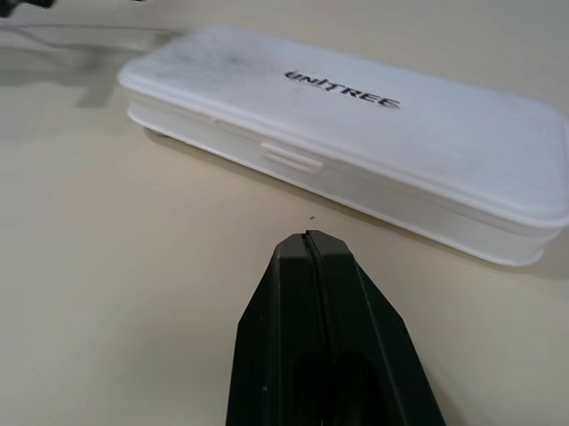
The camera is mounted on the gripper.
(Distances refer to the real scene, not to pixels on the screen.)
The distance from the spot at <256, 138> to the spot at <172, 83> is 49 mm.
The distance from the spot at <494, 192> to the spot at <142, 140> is 165 mm.
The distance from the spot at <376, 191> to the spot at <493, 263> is 51 mm.
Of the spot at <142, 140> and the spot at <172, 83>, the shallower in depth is the spot at <172, 83>.
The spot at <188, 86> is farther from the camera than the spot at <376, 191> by 24 mm.
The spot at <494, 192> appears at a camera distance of 115 mm.
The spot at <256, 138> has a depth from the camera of 144 mm.
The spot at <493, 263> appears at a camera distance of 129 mm.
